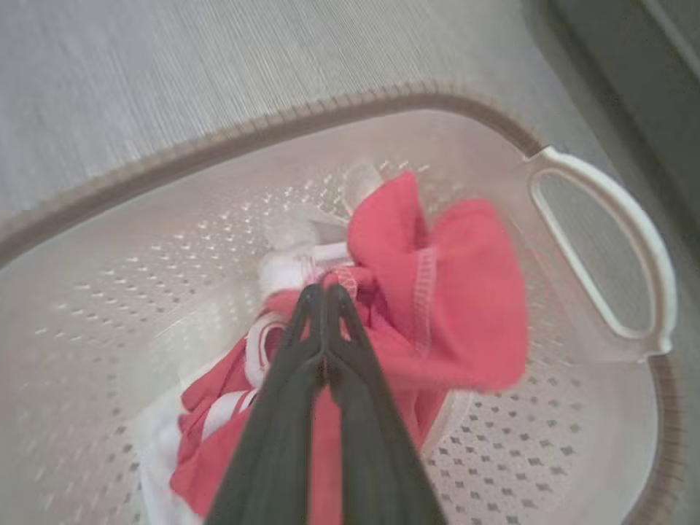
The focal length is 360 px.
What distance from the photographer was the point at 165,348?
0.780ft

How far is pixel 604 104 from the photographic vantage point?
1.284ft

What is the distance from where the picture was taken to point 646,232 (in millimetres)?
149

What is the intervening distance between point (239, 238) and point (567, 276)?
184 millimetres

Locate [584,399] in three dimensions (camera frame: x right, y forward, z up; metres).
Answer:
(0.128, 0.198, -0.075)

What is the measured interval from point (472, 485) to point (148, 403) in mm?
216

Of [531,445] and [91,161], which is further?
[91,161]

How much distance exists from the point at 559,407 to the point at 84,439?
0.273 m

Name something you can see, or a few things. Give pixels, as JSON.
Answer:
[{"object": "basket", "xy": [91, 197]}, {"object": "clothing", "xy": [447, 307]}]

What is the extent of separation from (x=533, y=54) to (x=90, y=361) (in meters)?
0.568

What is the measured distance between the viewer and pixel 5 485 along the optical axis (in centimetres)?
13.9

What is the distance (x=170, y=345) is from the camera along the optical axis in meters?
0.240

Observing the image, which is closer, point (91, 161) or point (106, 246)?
point (106, 246)

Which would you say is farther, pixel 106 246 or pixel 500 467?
pixel 500 467

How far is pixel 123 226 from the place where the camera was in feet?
0.487

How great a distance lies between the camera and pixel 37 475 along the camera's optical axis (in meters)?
0.158

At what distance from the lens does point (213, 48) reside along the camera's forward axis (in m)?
0.337

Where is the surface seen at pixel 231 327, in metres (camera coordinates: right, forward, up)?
(-0.089, 0.263, -0.048)
